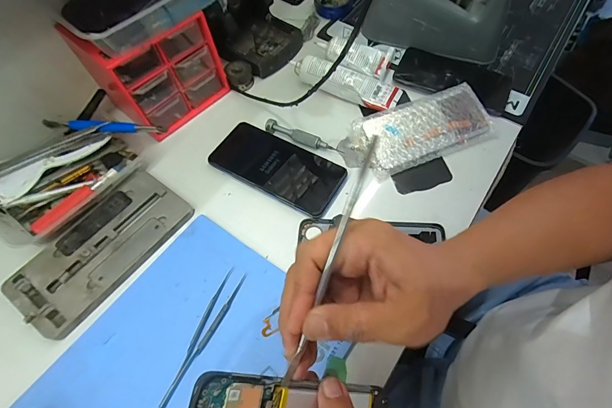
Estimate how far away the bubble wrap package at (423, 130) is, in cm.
45.8
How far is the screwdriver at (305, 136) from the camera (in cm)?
45.5
